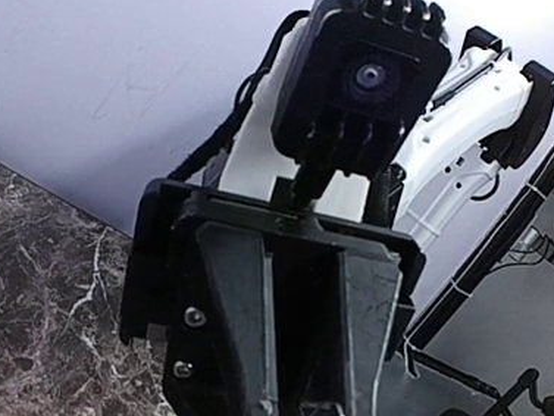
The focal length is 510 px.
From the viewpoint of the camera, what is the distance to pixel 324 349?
125 mm

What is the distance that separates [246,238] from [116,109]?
0.58 meters

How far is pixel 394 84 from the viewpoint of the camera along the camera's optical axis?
121 millimetres

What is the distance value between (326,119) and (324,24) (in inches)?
1.12

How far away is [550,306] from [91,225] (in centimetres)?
101.3

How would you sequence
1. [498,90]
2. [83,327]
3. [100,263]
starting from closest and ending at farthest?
1. [498,90]
2. [83,327]
3. [100,263]

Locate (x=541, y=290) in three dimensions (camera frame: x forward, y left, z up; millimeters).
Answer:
(1034, -605, -184)

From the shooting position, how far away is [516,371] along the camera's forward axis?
3.621 ft

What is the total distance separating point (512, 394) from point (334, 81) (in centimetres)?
68.2

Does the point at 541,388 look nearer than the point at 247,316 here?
No

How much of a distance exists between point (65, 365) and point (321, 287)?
1.109 ft

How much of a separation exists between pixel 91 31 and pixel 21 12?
0.11m

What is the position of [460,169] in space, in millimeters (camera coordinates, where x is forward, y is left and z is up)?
(451, -172, 37)

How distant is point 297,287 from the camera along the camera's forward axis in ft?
0.48

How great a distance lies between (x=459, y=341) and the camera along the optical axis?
3.283 ft

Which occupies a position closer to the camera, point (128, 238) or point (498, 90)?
point (498, 90)

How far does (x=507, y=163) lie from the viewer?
437mm

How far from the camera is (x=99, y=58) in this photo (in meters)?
0.64

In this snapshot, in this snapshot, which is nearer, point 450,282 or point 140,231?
point 140,231

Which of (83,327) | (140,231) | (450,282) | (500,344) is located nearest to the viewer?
(140,231)

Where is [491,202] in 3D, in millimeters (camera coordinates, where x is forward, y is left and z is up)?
(748, -338, 11)

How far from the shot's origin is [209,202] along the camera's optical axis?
0.511ft

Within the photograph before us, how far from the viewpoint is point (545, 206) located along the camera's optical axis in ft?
2.46
